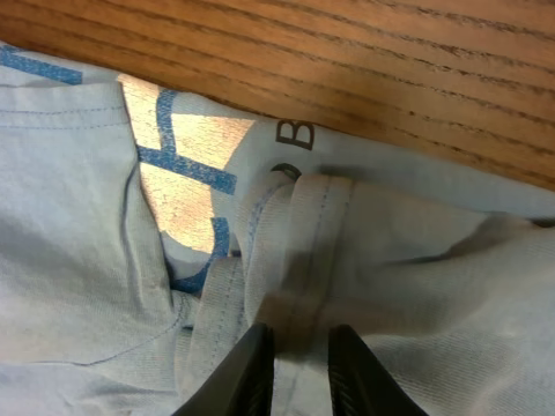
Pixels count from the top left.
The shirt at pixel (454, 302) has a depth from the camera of 11.3 centimeters.
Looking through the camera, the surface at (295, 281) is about 11.8 centimeters away.
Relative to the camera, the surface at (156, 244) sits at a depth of 14.8 centimeters.
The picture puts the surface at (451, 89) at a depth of 12.2 centimeters.
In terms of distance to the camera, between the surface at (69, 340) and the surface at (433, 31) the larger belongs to the surface at (69, 340).
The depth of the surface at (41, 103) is 14.5 centimeters.
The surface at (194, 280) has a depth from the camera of 14.6 centimeters.
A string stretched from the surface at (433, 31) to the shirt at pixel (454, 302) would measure 8.8 centimeters.
